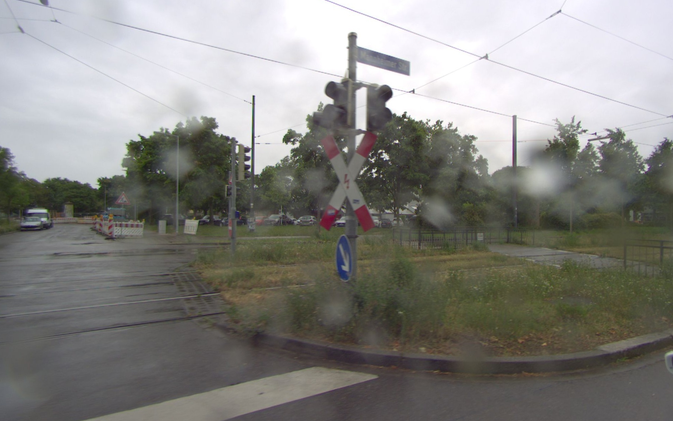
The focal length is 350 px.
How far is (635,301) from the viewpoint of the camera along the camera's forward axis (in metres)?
5.19

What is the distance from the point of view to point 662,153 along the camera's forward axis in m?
25.4

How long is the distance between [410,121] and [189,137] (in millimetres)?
27017

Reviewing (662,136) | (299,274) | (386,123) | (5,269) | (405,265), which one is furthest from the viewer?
(662,136)

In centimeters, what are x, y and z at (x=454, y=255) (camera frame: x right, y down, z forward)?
(428, 155, 1263)

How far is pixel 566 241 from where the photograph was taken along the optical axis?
738 inches

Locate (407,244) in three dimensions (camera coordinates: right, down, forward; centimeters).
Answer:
(291, 135, 1426)

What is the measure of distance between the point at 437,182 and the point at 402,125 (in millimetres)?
25706

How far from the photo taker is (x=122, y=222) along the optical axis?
23.9m

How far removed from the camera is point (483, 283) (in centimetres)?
570

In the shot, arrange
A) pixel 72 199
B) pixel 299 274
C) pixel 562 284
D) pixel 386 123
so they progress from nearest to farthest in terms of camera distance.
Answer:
pixel 386 123 → pixel 562 284 → pixel 299 274 → pixel 72 199

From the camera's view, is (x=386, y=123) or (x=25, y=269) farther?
(x=25, y=269)

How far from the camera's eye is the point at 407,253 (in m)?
13.5

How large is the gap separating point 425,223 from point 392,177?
572 cm

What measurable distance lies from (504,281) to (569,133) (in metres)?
20.5

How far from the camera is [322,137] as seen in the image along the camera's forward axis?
471cm

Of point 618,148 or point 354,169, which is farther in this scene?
point 618,148

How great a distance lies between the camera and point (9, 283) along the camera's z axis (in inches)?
280

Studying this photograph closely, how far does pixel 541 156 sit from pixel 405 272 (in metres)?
22.2

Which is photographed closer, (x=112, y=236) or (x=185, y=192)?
(x=112, y=236)

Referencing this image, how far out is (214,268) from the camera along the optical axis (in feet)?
29.5

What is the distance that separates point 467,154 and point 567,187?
9.41 metres

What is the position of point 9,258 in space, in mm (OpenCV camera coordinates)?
(-9823, 1388, 10701)
